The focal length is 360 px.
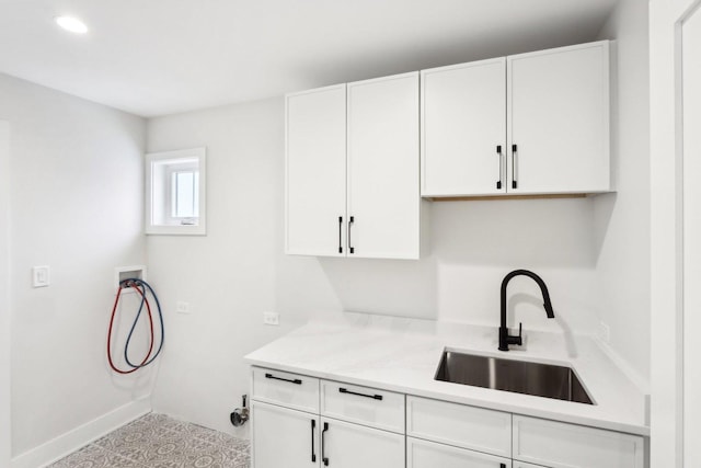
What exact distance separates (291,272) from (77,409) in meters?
1.79

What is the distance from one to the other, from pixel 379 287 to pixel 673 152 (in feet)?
5.67

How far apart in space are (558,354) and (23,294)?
3.07 metres

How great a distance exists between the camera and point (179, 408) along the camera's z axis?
2889mm

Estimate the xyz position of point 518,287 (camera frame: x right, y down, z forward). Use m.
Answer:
(0.91, 0.29, 1.96)

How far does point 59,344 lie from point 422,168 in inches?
103

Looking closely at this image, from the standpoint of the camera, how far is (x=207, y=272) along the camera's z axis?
2.77m

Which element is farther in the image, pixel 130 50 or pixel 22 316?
pixel 22 316

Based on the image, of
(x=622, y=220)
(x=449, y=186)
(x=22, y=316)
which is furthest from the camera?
(x=22, y=316)

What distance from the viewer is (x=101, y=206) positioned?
2674mm

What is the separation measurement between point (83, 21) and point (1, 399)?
7.08 ft

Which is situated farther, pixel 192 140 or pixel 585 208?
pixel 192 140

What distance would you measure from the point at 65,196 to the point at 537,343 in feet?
10.1

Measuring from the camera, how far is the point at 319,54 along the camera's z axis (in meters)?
1.93

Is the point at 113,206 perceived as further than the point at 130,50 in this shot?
Yes

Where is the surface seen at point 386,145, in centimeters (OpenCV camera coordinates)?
(18, -46, 186)

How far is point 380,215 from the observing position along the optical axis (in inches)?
73.9

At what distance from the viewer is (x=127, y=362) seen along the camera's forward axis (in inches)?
112

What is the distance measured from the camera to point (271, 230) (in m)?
2.56

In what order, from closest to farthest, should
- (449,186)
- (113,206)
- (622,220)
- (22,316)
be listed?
(622,220) → (449,186) → (22,316) → (113,206)

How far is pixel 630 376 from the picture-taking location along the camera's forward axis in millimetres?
1402

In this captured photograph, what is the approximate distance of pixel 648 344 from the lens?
124 centimetres

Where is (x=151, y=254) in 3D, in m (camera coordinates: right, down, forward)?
(-1.66, 0.17, 3.00)
